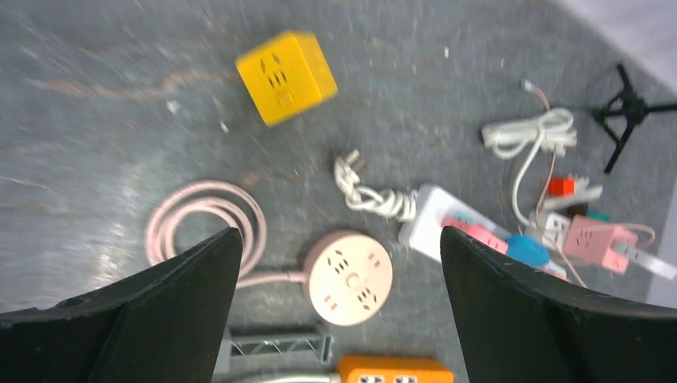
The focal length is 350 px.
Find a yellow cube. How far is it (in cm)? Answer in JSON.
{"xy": [283, 68], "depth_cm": 28.6}
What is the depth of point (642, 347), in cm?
5.1
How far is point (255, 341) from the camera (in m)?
0.347
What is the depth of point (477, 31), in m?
0.454
